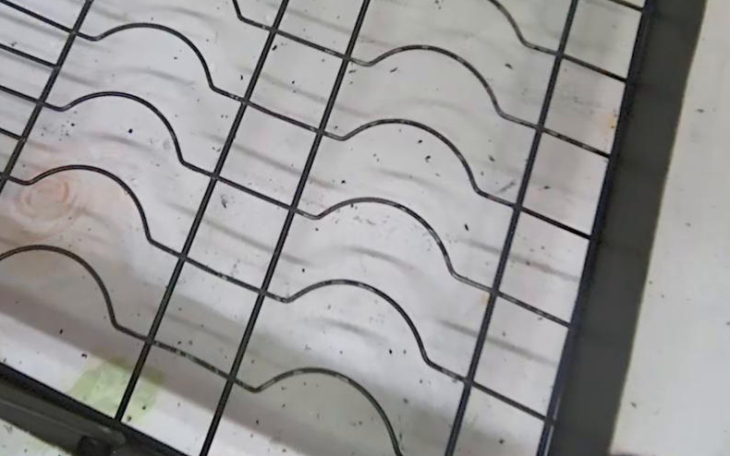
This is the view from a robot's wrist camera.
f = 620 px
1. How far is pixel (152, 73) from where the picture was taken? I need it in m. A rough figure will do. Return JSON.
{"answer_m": 0.28}
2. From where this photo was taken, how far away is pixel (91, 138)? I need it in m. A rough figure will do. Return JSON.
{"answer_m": 0.28}
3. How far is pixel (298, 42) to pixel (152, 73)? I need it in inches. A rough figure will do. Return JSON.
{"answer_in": 3}
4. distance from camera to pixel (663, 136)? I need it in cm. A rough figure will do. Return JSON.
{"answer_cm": 24}
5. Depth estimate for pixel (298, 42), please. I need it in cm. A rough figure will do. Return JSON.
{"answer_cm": 28}
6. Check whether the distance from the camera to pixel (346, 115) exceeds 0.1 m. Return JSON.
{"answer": true}
